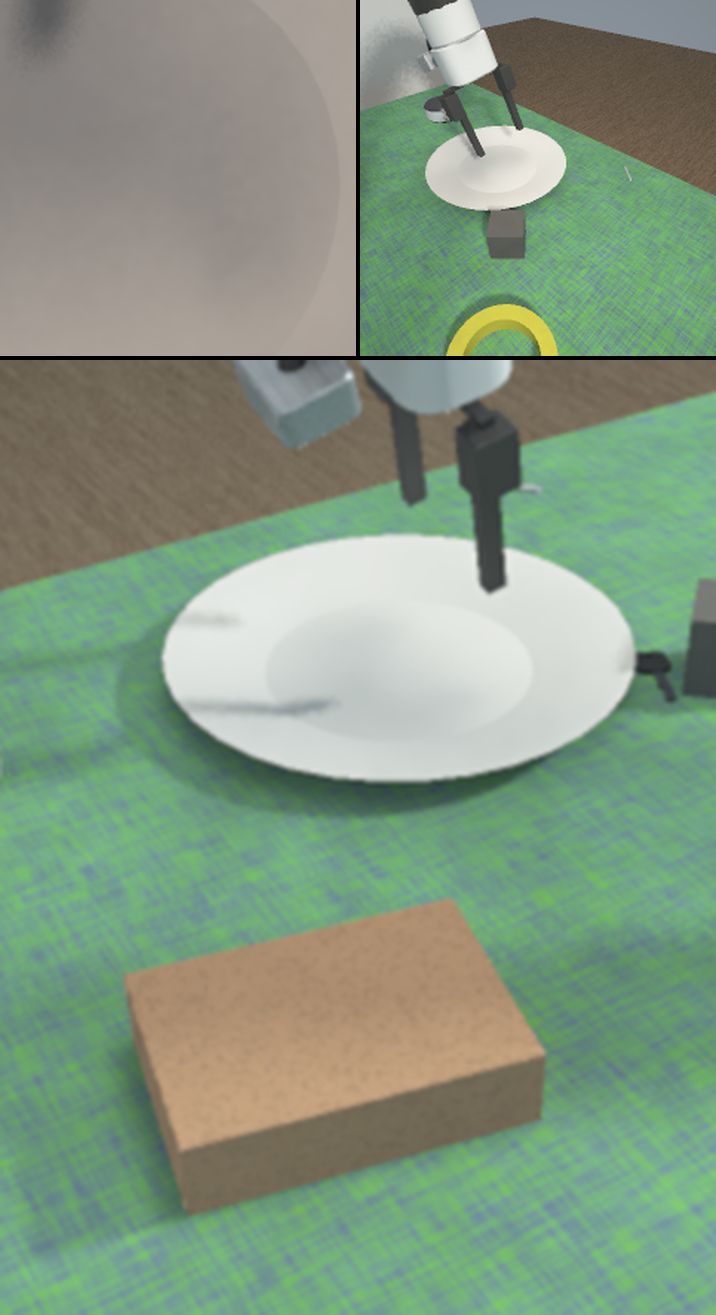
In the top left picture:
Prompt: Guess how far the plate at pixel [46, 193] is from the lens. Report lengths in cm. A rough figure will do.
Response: 18 cm

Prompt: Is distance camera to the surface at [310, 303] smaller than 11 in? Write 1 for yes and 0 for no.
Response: 1

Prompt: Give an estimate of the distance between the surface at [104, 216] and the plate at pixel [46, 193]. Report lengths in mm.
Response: 17 mm

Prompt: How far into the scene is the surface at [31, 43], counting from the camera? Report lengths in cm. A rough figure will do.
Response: 17 cm

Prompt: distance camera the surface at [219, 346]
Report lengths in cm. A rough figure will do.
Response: 21 cm

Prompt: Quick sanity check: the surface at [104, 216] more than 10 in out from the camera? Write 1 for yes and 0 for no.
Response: 0

